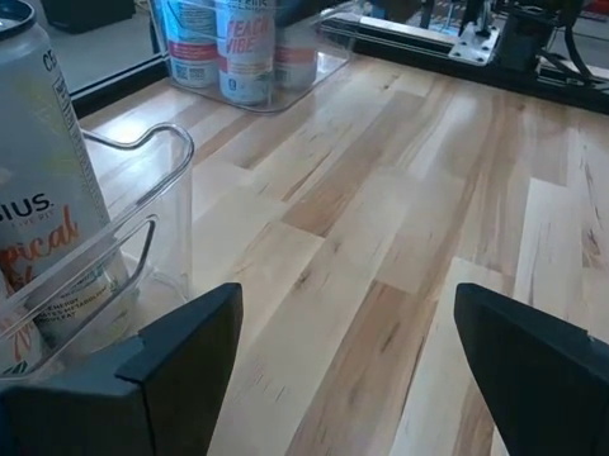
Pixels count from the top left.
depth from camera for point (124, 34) about 312.2 cm
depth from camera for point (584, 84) about 51.0 cm
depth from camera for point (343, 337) about 24.0 cm
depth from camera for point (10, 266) about 16.1 cm
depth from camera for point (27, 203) about 15.2 cm
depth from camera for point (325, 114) about 44.7 cm
